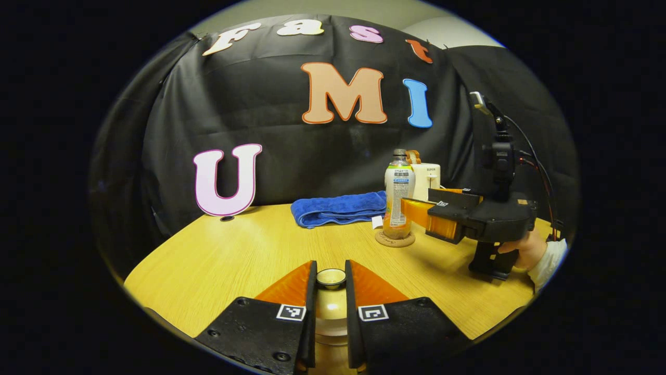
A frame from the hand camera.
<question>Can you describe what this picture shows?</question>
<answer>A fisheye view from a gripper shows a light wooden table with a bottle, a folded blue towel and a second gripper held by a hand, in front of a black cloth decorated with colourful letters.</answer>
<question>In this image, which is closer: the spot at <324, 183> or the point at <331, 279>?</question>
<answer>point at <331, 279></answer>
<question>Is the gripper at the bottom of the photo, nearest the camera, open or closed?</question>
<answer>It is partly open, with a gap between its two fingers.</answer>
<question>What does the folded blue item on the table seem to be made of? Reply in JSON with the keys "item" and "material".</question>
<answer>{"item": "folded blue towel", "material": "fabric"}</answer>
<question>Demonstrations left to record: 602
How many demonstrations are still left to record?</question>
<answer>There are 602 demonstrations left to record.</answer>
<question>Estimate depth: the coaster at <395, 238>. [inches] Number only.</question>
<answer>12</answer>
